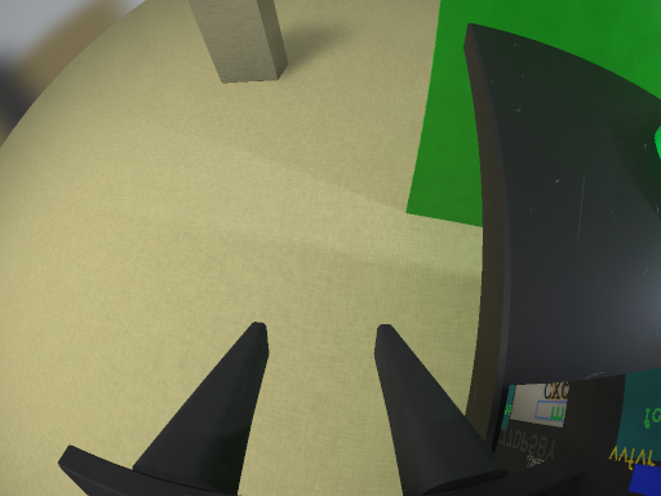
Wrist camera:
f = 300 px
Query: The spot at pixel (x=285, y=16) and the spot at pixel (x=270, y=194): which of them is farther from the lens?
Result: the spot at pixel (x=285, y=16)
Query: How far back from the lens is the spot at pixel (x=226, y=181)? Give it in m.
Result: 1.000 meters
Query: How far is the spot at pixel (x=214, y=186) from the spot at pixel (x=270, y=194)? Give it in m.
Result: 0.222 meters
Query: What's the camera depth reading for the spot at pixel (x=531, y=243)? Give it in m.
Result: 0.103 meters
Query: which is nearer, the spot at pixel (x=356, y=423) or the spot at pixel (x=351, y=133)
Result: the spot at pixel (x=356, y=423)
